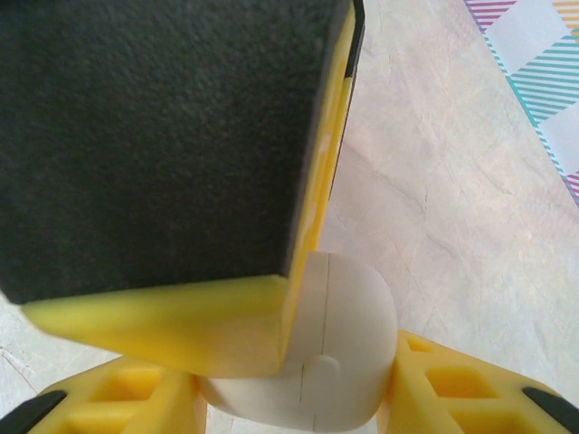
[request] Compute the norm of the vector from the spot at pixel <526, 339> to the spot at pixel <565, 203>. Measure in centimeters. Just the number.
[reply] 22.0
[request] Which is nearer in depth, the spot at pixel <565, 203> or the spot at pixel <466, 226>?
[reply] spot at pixel <466, 226>
[request] What depth does the camera see the spot at pixel <386, 127> at in centimeters? Just the number.
[reply] 40.3
[request] Does the camera see the spot at pixel <366, 241> from a shorter distance than the spot at pixel <483, 381>? Write 1 for yes and 0 for no.
[reply] 0
[request] Can you tell how far the spot at pixel <495, 316> is from the camera in centimeters? Just the number.
[reply] 36.6
[request] How far does the spot at pixel <526, 339> lie from the point of view of this shot in centimeters? Just the number.
[reply] 37.1
